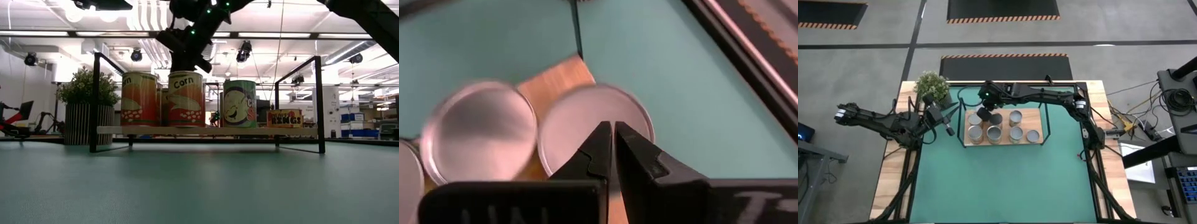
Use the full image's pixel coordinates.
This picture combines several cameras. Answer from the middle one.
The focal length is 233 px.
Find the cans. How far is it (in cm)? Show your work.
Pixel: (479, 131)
Edge pixels: (420, 135), (536, 128)
Apparent size = sqrt((536 - 420)^2 + (135 - 128)^2) = 116 px
Physical size: about 6.5 cm
Depth = focal length * physical size / apparent size = 233 * 6.5 / 116 = 13.1 cm
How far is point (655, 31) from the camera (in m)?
0.312
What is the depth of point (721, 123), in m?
0.273
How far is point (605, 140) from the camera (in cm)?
8.4
